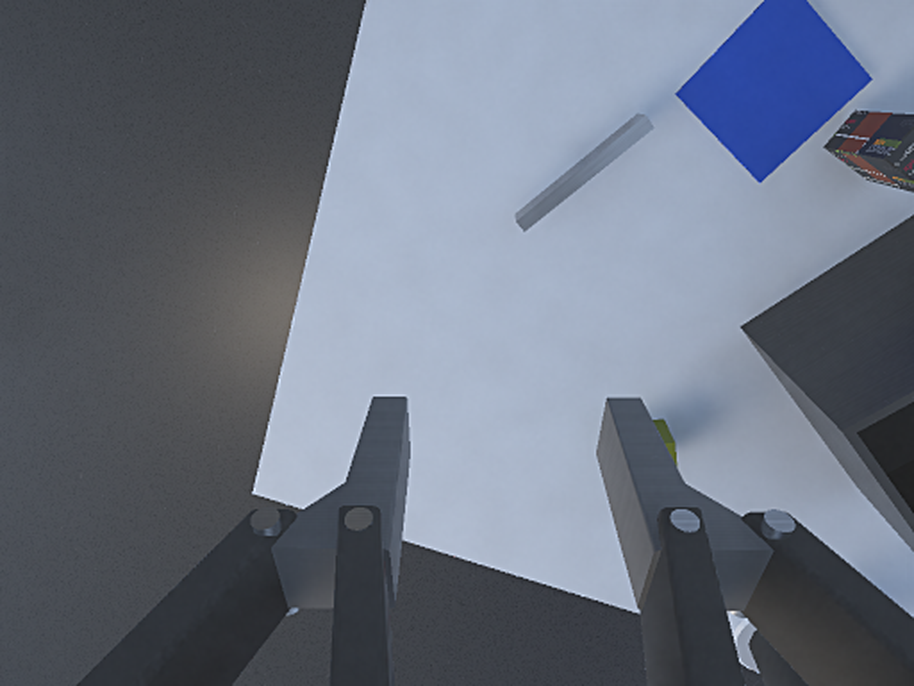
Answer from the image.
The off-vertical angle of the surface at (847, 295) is 0°.
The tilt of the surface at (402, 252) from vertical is 90°.
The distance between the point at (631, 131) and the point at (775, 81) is 96 millimetres.
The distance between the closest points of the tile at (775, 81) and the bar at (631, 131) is 24 millimetres.
